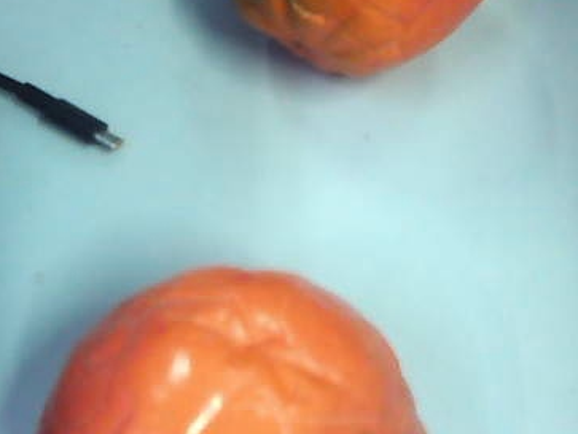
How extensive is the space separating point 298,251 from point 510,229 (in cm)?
6.1

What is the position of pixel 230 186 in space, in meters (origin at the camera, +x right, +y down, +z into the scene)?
(-0.017, -0.009, 0.211)

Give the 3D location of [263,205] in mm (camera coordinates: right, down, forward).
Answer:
(-7, -3, 209)

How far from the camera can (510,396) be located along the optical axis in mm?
194

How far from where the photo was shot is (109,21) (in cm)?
23.0

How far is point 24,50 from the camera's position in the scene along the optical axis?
22.3cm

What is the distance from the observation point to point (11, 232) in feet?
0.655

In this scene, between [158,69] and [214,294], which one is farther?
[158,69]

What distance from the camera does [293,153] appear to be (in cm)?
21.6

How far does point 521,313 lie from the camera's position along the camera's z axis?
0.203 meters

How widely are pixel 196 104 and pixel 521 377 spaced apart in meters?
0.120

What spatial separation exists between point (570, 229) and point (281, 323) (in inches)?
4.78

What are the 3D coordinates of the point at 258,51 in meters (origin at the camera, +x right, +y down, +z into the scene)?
(-0.010, -0.053, 0.230)

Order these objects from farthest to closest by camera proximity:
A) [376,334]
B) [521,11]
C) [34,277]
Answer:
1. [521,11]
2. [34,277]
3. [376,334]

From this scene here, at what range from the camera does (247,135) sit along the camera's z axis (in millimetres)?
218

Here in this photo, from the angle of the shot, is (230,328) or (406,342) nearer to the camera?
(230,328)

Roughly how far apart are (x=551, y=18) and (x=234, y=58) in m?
0.104

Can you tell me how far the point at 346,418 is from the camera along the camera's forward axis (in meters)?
0.120

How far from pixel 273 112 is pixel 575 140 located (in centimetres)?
9.1

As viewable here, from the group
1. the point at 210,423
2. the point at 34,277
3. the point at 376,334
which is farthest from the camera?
the point at 34,277

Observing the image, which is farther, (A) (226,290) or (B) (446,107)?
(B) (446,107)

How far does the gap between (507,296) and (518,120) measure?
0.187ft

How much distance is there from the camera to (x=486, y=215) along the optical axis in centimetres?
21.4
